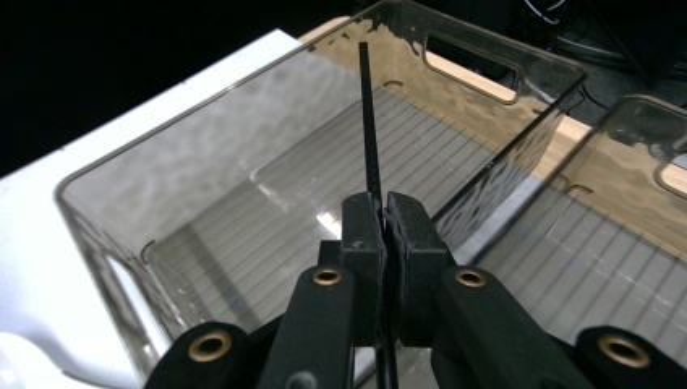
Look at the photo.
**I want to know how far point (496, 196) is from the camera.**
0.214 meters

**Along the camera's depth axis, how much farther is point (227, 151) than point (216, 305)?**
0.033 meters

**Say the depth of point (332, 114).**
0.300 meters

